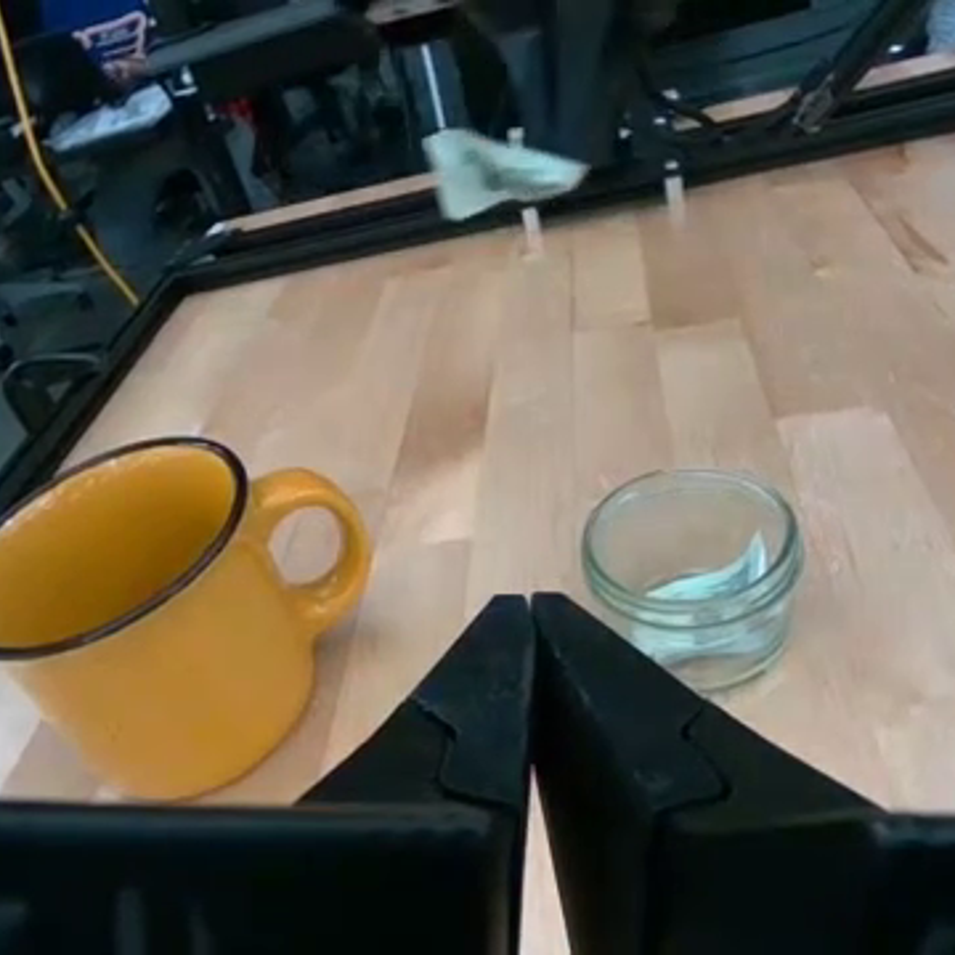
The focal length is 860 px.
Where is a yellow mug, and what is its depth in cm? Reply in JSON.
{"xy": [88, 598], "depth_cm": 34.8}
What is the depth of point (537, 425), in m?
0.463
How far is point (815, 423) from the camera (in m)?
0.402
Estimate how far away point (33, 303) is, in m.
3.477
